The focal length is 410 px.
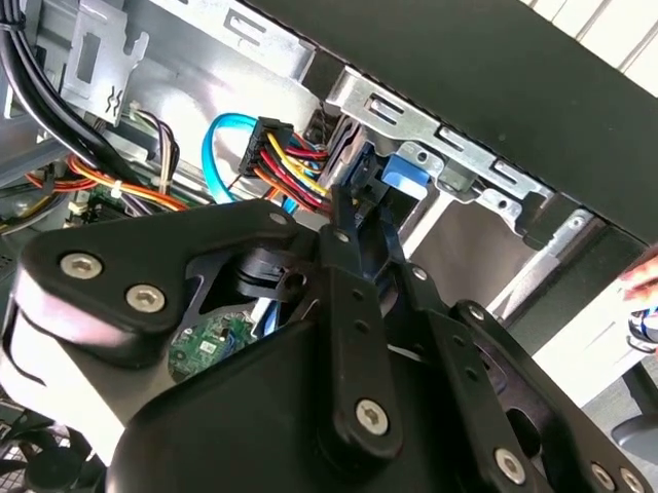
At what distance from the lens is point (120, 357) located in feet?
0.219

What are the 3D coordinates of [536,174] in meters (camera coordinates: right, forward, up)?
(0.066, 0.128, 0.022)

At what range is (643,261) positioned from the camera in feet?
1.095

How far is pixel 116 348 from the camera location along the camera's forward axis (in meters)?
0.066

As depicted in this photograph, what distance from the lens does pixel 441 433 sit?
0.075m

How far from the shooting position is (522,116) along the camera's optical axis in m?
0.120

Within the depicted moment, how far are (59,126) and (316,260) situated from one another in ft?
0.507

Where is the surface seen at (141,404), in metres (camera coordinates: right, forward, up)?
(-0.030, 0.064, -0.025)

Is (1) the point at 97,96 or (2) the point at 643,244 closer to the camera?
(2) the point at 643,244

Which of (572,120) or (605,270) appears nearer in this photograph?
(572,120)

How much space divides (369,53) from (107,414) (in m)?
0.105

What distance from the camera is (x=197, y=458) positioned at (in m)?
0.054

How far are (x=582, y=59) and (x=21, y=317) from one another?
146 millimetres

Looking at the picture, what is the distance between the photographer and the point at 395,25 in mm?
110

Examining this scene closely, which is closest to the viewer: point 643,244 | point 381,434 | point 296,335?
point 381,434

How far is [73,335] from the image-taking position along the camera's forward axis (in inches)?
2.59

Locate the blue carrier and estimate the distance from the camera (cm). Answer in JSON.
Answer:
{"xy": [402, 174], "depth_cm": 14.1}
